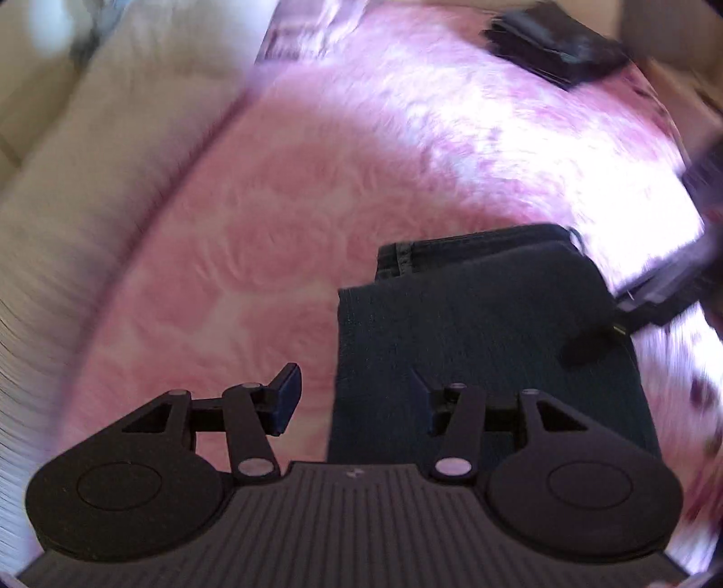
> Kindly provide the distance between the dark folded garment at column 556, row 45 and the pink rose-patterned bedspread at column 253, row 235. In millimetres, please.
Around 646 millimetres.
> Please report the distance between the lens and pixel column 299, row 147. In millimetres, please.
I'd estimate 435 millimetres.
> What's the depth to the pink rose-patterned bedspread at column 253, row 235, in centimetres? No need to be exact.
I'd say 38 centimetres.
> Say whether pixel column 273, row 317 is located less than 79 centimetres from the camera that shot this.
yes
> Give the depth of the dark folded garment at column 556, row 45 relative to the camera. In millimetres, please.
Around 419 millimetres.
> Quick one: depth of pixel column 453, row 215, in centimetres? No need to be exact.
Around 35 centimetres.
